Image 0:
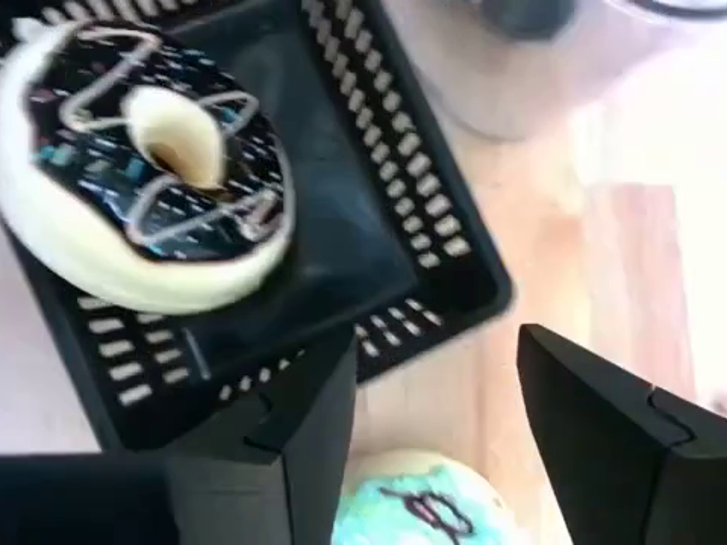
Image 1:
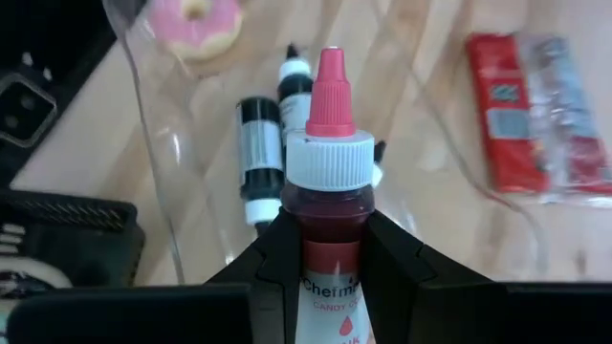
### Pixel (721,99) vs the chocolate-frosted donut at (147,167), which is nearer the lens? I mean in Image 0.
The chocolate-frosted donut at (147,167)

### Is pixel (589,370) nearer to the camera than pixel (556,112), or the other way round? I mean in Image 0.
Pixel (589,370)

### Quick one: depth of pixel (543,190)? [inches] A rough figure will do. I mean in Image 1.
10 inches

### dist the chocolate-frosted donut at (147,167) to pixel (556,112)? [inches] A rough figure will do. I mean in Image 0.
6 inches

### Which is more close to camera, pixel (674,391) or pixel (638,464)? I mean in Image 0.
Pixel (638,464)

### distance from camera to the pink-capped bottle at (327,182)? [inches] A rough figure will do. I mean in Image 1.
4 inches

